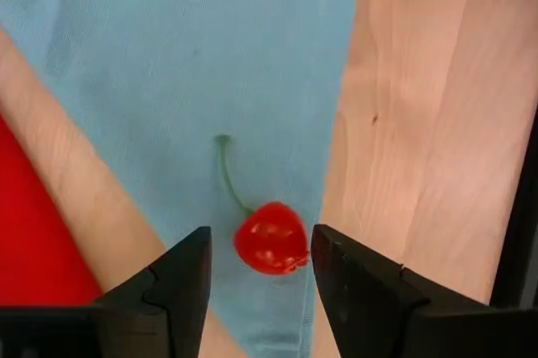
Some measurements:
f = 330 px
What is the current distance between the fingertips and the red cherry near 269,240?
approx. 0.008m

